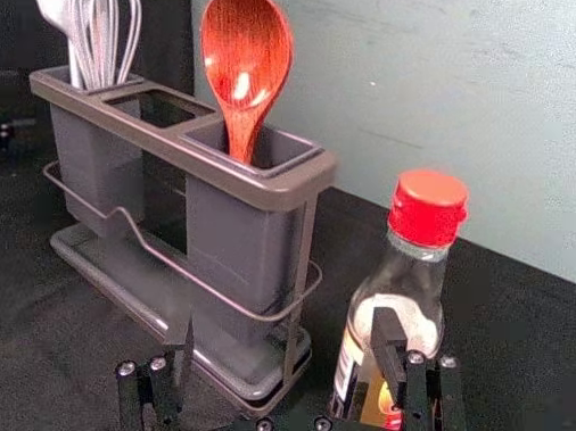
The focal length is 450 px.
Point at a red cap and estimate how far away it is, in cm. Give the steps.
Position in the image: (428, 214)
Edges: (392, 197), (463, 219)
Span in pixels = √((463 - 392)² + (219 - 197)²) = 74 px
Real span ≈ 3.0 cm
Distance from the camera = focal length · real span / span in pixels = 450 · 3.0 / 74 = 18.2 cm
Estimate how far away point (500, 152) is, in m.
0.683
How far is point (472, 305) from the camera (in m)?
0.371
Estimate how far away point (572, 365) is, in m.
0.324
